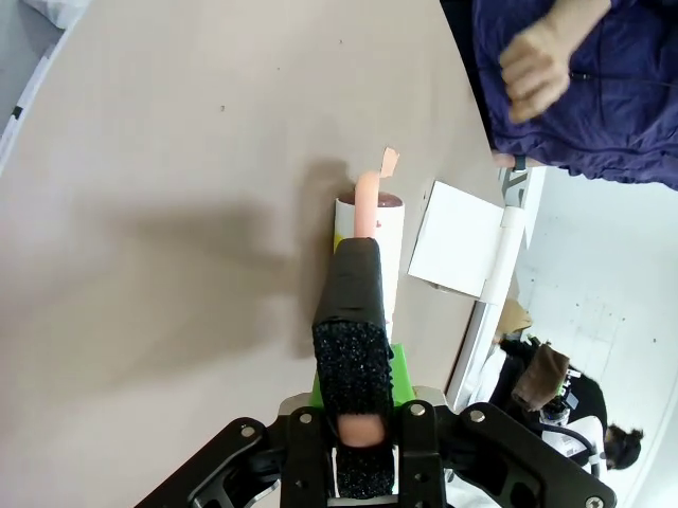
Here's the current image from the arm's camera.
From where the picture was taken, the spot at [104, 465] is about 5.5 in away.
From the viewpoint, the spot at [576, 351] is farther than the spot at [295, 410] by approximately 134.7 in.
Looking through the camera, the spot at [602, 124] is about 19.3 in away.
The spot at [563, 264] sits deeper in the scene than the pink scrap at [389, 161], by 137.7 in.
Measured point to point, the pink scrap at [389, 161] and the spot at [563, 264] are 166.3 in apart.
